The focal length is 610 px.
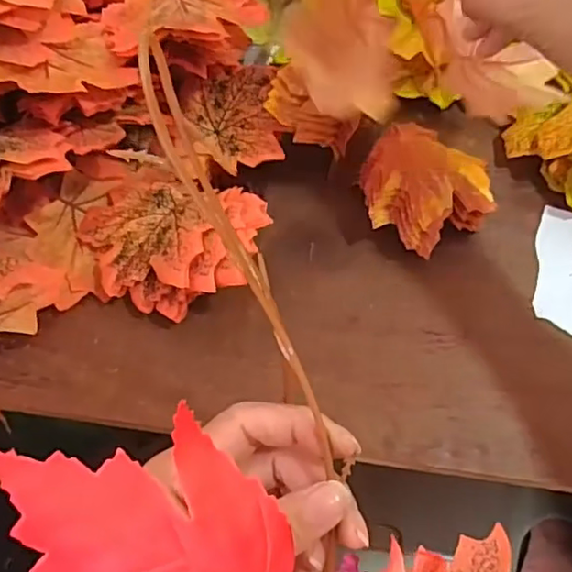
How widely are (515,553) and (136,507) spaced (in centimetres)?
66.1

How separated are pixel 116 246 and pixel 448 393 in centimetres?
21.3

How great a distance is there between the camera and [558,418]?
0.347m

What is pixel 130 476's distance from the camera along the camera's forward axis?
0.599ft

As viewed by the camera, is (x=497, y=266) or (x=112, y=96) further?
(x=497, y=266)

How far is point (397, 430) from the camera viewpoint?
0.341 m

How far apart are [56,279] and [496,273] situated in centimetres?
27.2

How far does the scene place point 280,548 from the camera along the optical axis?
20.0 centimetres

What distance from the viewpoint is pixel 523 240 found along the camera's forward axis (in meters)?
0.397

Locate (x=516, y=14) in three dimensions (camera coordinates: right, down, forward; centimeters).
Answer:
(9.9, -11.7, 26.1)

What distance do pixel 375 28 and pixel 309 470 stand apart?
23.7cm

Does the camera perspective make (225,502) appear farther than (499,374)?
No

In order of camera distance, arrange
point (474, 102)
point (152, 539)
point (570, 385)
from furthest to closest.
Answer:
point (570, 385), point (474, 102), point (152, 539)

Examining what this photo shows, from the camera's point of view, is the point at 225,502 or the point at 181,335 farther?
the point at 181,335

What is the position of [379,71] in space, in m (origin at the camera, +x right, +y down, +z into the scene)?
(0.051, -0.117, 0.333)

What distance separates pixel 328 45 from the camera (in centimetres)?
32.4

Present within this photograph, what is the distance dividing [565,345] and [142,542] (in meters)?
0.279

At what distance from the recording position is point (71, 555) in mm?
186

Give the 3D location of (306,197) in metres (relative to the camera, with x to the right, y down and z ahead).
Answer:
(0.014, -0.059, 0.406)

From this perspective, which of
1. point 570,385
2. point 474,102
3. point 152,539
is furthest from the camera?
point 570,385

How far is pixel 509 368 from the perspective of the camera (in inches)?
14.02

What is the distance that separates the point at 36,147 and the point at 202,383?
0.158 metres

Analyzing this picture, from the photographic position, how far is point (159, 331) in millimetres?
362
